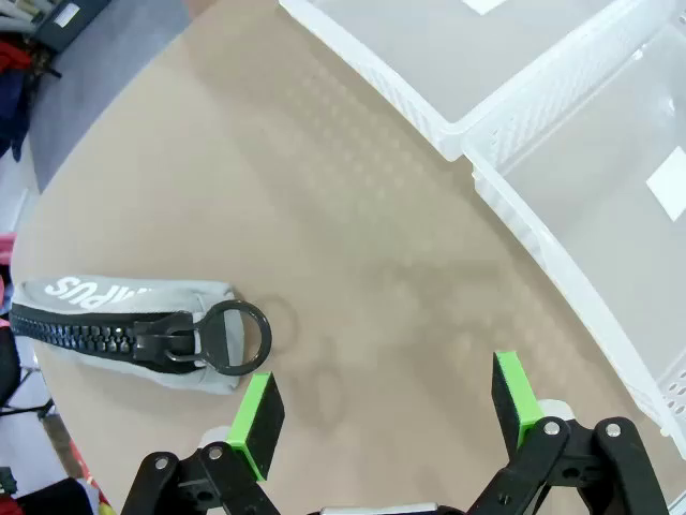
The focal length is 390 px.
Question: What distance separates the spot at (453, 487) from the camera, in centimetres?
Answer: 22.2 centimetres or so.

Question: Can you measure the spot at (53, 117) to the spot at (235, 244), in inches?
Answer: Best guess: 90.3 inches.

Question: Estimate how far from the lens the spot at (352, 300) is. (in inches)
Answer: It's 9.9 inches away.

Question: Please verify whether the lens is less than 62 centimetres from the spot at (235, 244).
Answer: yes

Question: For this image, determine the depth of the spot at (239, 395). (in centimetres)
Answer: Looks like 26.3 centimetres.

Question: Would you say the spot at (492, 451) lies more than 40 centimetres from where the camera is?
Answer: no

